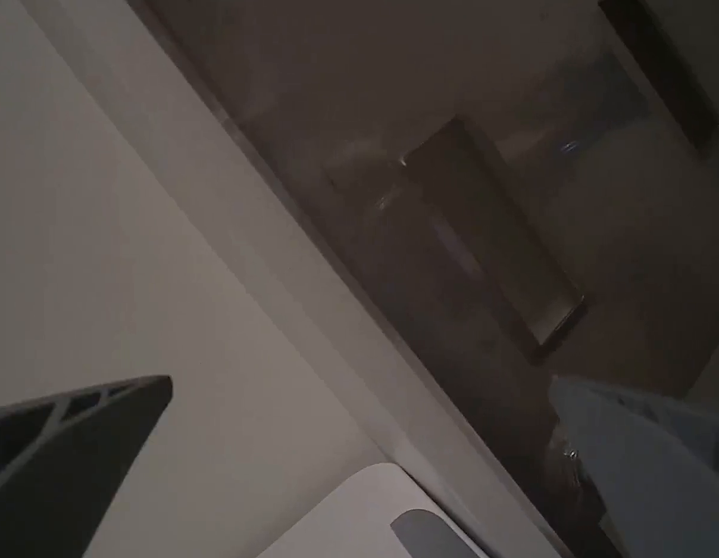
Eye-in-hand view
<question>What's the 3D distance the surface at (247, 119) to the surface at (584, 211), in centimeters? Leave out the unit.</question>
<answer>13.0</answer>
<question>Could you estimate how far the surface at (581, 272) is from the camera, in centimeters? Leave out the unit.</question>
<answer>21.2</answer>
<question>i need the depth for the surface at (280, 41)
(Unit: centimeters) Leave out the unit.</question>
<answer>17.5</answer>
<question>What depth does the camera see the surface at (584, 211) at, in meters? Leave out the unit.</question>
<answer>0.216</answer>
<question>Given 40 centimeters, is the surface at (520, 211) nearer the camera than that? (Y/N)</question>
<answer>Y.</answer>
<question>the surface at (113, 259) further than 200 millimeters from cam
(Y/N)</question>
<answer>Y.</answer>
